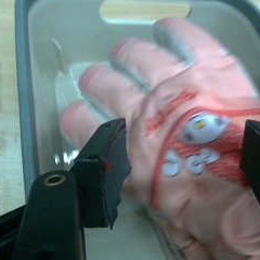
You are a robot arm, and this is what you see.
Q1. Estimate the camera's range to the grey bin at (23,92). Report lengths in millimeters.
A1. 131 millimeters

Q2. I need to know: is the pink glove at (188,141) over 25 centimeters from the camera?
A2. No

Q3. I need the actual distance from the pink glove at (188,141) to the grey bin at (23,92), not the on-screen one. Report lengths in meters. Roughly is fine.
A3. 0.09 meters

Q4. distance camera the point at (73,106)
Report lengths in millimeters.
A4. 149 millimeters

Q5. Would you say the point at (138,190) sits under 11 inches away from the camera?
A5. Yes

